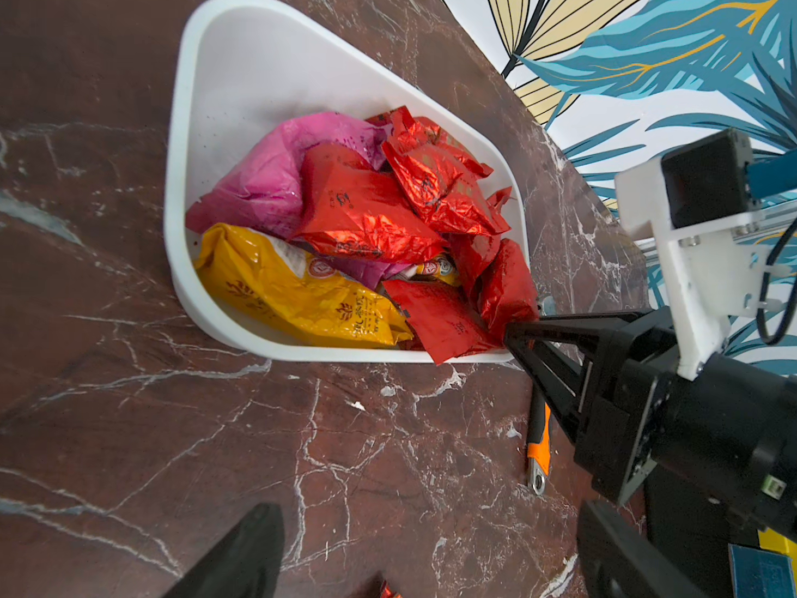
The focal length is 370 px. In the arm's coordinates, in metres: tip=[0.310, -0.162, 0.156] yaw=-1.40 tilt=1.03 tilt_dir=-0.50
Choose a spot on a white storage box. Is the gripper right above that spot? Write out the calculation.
White storage box: pixel (265, 68)
Spot straight below the gripper: (234, 467)
Gap right in the image ≈ -0.024 m, after correcting for the viewing angle (in raw pixels, the point is right of the landing spot)
Gap up in the image ≈ 0.192 m
Image right, in the arm's axes = (cos(yaw), sin(yaw)) = (cos(-1.40), sin(-1.40)) = (0.170, -0.985)
Image up, in the arm's axes = (-sin(yaw), cos(yaw)) = (0.985, 0.170)
Move = gap right · image right + gap up · image up = -0.024 · (0.170, -0.985) + 0.192 · (0.985, 0.170) = (0.185, 0.056) m
Goal = tip + move = (0.310, -0.162) + (0.185, 0.056) = (0.495, -0.106) m
Length of the move = √(0.185² + 0.056²) = 0.193 m
Lined up (within 0.02 m)? 0.193 ≥ 0.02, so no
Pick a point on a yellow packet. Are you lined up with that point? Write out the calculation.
Yellow packet: pixel (275, 281)
Spot straight below the gripper: (234, 467)
Gap right in the image ≈ -0.012 m, after correcting for the viewing angle (in raw pixels, the point is right of the landing spot)
Gap up in the image ≈ 0.078 m
Image right, in the arm's axes = (cos(yaw), sin(yaw)) = (cos(-1.40), sin(-1.40)) = (0.170, -0.985)
Image up, in the arm's axes = (-sin(yaw), cos(yaw)) = (0.985, 0.170)
Move = gap right · image right + gap up · image up = -0.012 · (0.170, -0.985) + 0.078 · (0.985, 0.170) = (0.075, 0.025) m
Goal = tip + move = (0.310, -0.162) + (0.075, 0.025) = (0.385, -0.137) m
Length of the move = √(0.075² + 0.025²) = 0.079 m
Lined up (within 0.02 m)? 0.079 ≥ 0.02, so no
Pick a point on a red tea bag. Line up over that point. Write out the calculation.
Red tea bag: pixel (359, 220)
Spot straight below the gripper: (234, 467)
Gap right in the image ≈ 0.016 m
Gap up in the image ≈ 0.109 m
Image right, in the arm's axes = (cos(yaw), sin(yaw)) = (cos(-1.40), sin(-1.40)) = (0.170, -0.985)
Image up, in the arm's axes = (-sin(yaw), cos(yaw)) = (0.985, 0.170)
Move = gap right · image right + gap up · image up = 0.016 · (0.170, -0.985) + 0.109 · (0.985, 0.170) = (0.110, 0.003) m
Goal = tip + move = (0.310, -0.162) + (0.110, 0.003) = (0.420, -0.159) m
Length of the move = √(0.110² + 0.003²) = 0.110 m
Already lined up (within 0.02 m)? 0.110 ≥ 0.02, so no
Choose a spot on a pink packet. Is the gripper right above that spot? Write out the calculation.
Pink packet: pixel (257, 197)
Spot straight below the gripper: (234, 467)
Gap right in the image ≈ -0.024 m, after correcting for the viewing angle (in raw pixels, the point is right of the landing spot)
Gap up in the image ≈ 0.113 m
Image right, in the arm's axes = (cos(yaw), sin(yaw)) = (cos(-1.40), sin(-1.40)) = (0.170, -0.985)
Image up, in the arm's axes = (-sin(yaw), cos(yaw)) = (0.985, 0.170)
Move = gap right · image right + gap up · image up = -0.024 · (0.170, -0.985) + 0.113 · (0.985, 0.170) = (0.107, 0.043) m
Goal = tip + move = (0.310, -0.162) + (0.107, 0.043) = (0.417, -0.119) m
Length of the move = √(0.107² + 0.043²) = 0.115 m
Lined up (within 0.02 m)? 0.115 ≥ 0.02, so no
